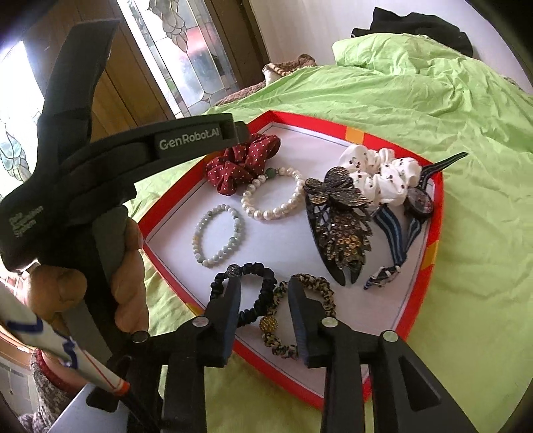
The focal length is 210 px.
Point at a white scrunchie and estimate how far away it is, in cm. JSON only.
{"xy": [382, 173], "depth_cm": 15.4}
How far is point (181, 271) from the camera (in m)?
0.186
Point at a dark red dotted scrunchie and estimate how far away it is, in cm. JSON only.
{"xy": [243, 163], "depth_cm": 21.9}
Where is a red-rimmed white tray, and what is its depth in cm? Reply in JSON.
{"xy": [429, 252], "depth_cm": 12.8}
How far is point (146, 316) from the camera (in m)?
0.103
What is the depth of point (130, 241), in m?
0.094
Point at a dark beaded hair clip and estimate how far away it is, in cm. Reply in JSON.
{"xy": [339, 216], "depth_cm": 13.6}
